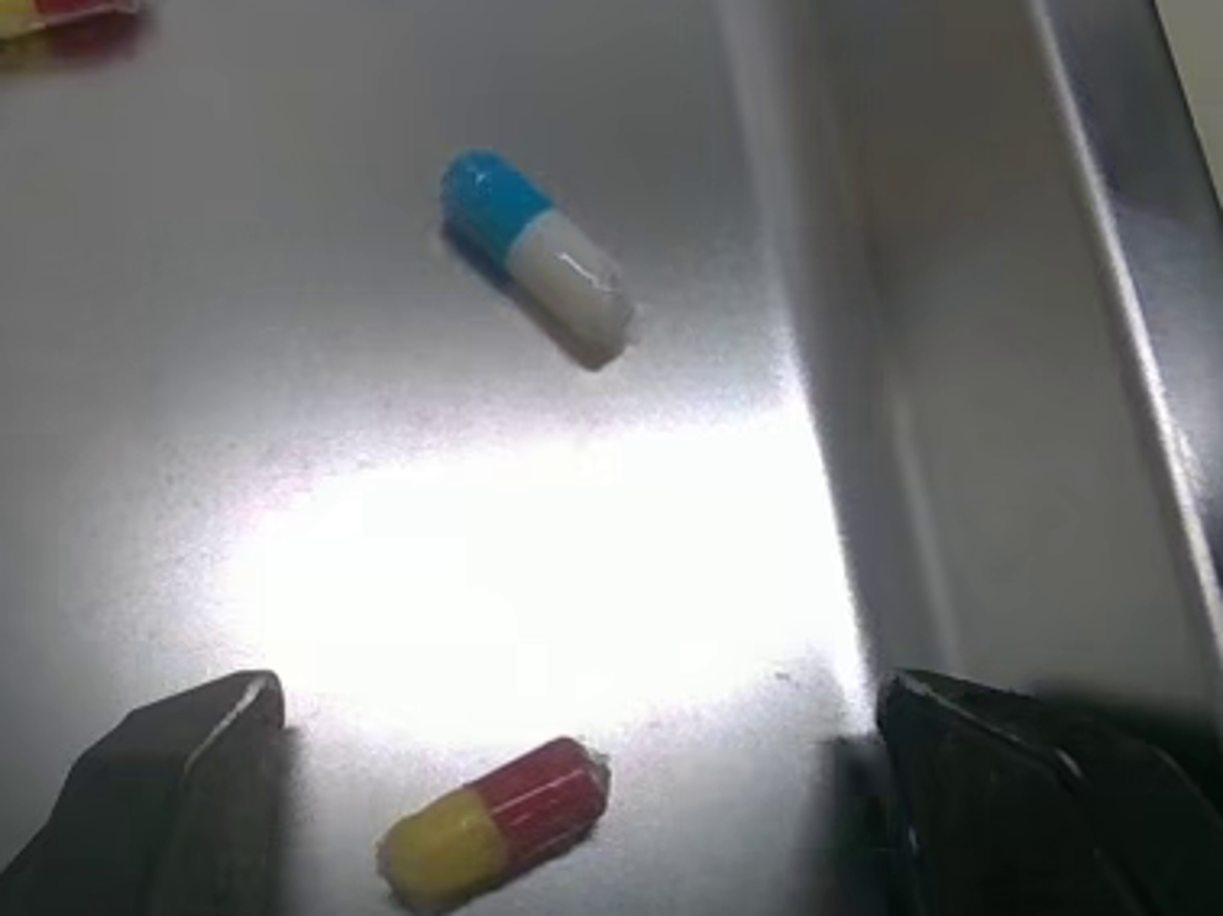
The direct distance between the blue-white capsule seen at column 535, row 250 and the red-yellow capsule seen at column 496, row 820 works out to 2.0 in.
From one end to the other, the red-yellow capsule seen at column 496, row 820 is roughly 0.8 in.
Along the camera's viewing axis, the blue-white capsule seen at column 535, row 250 is 4.6 in out.
